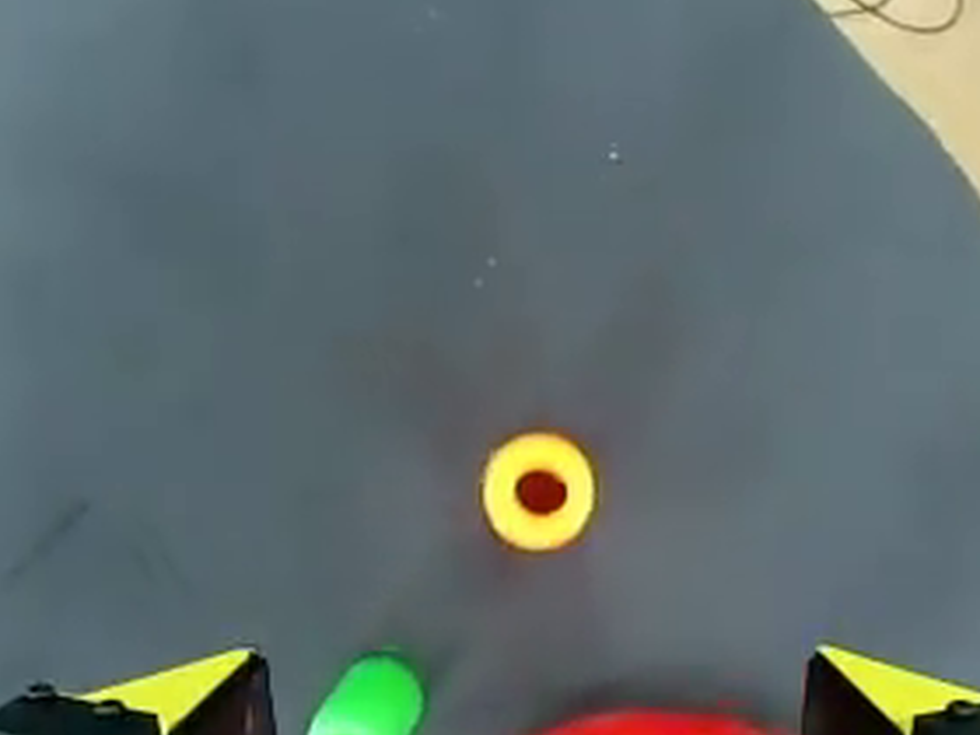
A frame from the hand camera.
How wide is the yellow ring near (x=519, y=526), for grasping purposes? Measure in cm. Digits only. 3.0
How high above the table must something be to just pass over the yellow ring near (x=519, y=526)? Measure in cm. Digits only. 5.1
